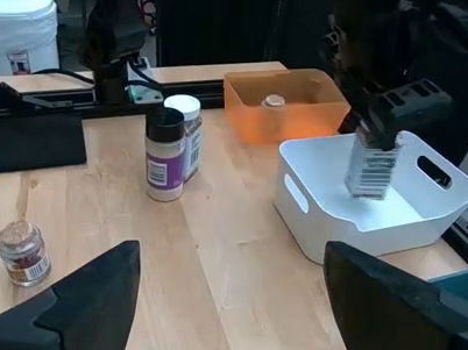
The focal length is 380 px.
<question>Identify the one closer to the camera: the purple label located at column 164, row 170 or the small spice jar located at column 25, row 257.</question>
<answer>The small spice jar sits closer.</answer>
<question>depth from camera for the white bucket located at column 6, row 19
Roughly is fine.</question>
<answer>181 cm, roughly.</answer>
<question>What would a ruler say the small spice jar located at column 25, row 257 is, lengthwise? Roughly is fine.</question>
<answer>close to 6 cm</answer>
